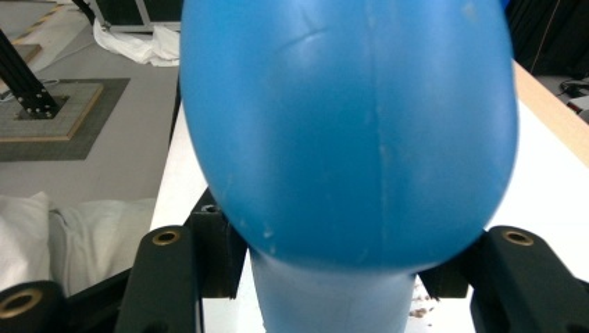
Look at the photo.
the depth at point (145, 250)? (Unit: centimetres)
It's roughly 6.5 cm from the lens.
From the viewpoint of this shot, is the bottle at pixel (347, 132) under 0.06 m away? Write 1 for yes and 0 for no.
1
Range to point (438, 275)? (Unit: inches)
Estimated at 3.0 in.
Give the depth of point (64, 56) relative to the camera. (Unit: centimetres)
Approximately 183.8 cm.
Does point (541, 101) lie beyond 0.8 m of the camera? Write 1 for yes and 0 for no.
0
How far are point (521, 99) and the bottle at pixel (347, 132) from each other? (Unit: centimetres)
Around 55.5 cm.
